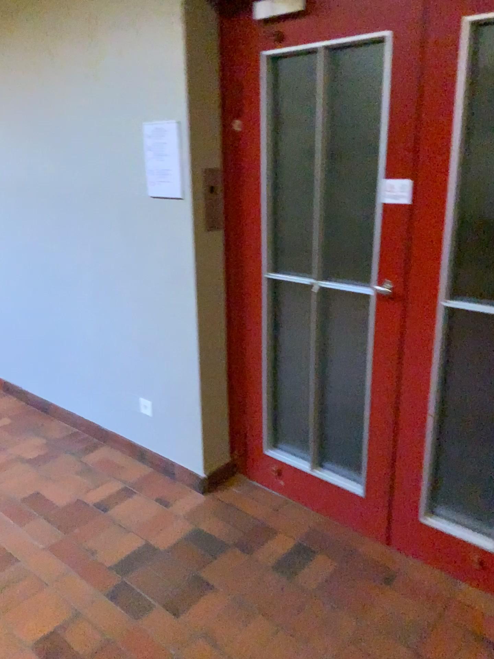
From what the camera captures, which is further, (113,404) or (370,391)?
(113,404)

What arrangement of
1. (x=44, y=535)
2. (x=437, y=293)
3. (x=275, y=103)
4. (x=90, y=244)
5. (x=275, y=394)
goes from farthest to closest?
(x=275, y=394)
(x=275, y=103)
(x=90, y=244)
(x=44, y=535)
(x=437, y=293)

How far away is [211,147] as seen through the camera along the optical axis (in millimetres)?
2340

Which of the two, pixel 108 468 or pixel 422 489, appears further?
pixel 108 468

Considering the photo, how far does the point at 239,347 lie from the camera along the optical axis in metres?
2.60

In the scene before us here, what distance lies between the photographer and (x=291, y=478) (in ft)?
8.48

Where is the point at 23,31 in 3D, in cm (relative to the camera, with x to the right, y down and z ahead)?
(-112, -147, 276)

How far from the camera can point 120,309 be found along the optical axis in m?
2.77

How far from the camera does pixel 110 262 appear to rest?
2.72 meters

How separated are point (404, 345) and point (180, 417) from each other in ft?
3.84

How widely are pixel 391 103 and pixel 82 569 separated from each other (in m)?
2.08

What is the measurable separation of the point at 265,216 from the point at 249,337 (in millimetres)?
547

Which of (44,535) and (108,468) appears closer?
(44,535)

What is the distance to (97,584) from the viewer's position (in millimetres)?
2098

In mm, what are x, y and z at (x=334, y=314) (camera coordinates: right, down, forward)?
(661, -61, 4086)

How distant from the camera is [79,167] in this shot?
270cm

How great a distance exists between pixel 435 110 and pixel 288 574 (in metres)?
1.76

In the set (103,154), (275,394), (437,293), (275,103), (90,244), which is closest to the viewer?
(437,293)

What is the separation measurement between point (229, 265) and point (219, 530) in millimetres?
1178

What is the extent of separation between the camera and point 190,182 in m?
2.29

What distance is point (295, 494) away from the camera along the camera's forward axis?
2.56 m

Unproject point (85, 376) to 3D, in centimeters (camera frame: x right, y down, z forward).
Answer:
(-93, 31, 315)

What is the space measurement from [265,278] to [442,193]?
88 cm
